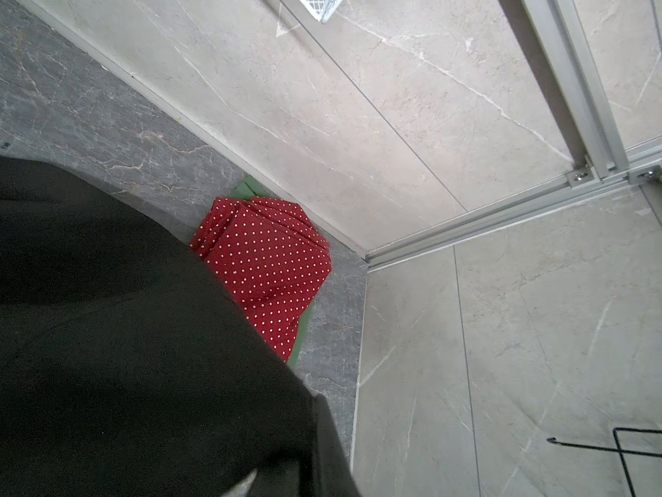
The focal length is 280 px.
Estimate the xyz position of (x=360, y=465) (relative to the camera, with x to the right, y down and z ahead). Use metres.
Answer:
(0.052, 0.379, 0.526)

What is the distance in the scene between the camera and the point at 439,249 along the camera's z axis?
61.1 cm

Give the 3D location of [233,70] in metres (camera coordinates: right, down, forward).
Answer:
(-0.142, -0.238, 0.389)

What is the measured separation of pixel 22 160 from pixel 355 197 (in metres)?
0.48

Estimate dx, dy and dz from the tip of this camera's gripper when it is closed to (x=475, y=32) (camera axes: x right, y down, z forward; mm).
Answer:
(167, -275, 233)

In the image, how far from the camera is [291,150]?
490mm

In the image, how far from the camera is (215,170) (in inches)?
17.60

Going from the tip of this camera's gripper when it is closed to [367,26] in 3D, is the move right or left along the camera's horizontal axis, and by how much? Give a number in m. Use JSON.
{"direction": "right", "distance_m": 0.050}

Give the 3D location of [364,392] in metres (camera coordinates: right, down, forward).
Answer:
(0.065, 0.281, 0.589)

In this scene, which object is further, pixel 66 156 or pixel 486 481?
pixel 486 481

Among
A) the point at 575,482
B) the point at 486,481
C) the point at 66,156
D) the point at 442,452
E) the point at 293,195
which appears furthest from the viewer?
the point at 293,195

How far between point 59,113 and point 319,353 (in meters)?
0.49

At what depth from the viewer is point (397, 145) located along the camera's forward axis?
17.95 inches

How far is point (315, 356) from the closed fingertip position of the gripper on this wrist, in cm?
41.1

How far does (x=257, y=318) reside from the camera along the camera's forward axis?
366 mm

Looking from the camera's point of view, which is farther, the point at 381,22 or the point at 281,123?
the point at 281,123

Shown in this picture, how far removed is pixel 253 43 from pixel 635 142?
1.690 feet

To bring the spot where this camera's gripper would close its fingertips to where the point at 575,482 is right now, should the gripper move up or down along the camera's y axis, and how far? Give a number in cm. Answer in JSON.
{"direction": "down", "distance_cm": 19.9}

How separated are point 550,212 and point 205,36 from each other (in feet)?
1.89

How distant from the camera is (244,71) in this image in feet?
1.28

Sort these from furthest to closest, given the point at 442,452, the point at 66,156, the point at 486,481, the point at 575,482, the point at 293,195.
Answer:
the point at 293,195 → the point at 442,452 → the point at 486,481 → the point at 575,482 → the point at 66,156

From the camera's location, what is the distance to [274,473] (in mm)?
61

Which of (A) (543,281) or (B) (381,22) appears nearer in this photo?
(B) (381,22)

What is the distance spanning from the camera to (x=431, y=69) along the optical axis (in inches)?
14.27

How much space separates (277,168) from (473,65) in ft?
1.08

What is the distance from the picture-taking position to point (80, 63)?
34.4 centimetres

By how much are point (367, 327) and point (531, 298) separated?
317mm
